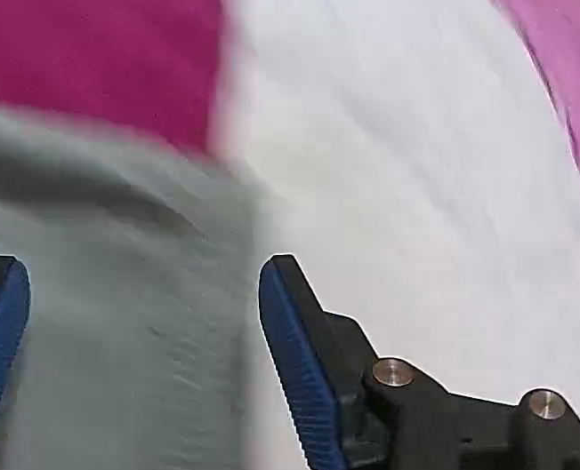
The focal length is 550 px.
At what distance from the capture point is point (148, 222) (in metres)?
0.18

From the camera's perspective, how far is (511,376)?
0.779 feet

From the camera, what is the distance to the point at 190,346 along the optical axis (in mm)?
166

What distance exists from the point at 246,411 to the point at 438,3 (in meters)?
0.42

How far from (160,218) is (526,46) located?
463 millimetres

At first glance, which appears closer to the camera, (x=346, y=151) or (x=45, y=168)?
(x=45, y=168)

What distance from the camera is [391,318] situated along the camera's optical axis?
0.22 m

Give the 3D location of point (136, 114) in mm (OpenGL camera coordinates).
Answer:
(-68, 54, -234)

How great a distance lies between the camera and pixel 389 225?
25.4 centimetres

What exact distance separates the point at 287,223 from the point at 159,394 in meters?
0.10

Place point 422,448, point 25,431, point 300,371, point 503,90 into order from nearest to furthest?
point 422,448, point 300,371, point 25,431, point 503,90

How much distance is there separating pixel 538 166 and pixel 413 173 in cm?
13.9

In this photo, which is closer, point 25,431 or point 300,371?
point 300,371

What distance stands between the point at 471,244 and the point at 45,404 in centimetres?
21.8

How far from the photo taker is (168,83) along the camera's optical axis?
25.5 centimetres

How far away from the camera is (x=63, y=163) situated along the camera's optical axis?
0.536 feet

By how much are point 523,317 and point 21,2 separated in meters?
0.31

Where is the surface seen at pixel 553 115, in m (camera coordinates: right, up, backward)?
(0.233, 0.088, -0.428)

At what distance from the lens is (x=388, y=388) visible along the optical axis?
8.4 centimetres

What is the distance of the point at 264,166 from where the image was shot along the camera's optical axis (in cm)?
24.2

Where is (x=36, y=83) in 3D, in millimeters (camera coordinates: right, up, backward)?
(-113, 67, -220)

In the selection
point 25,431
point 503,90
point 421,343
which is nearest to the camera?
point 25,431
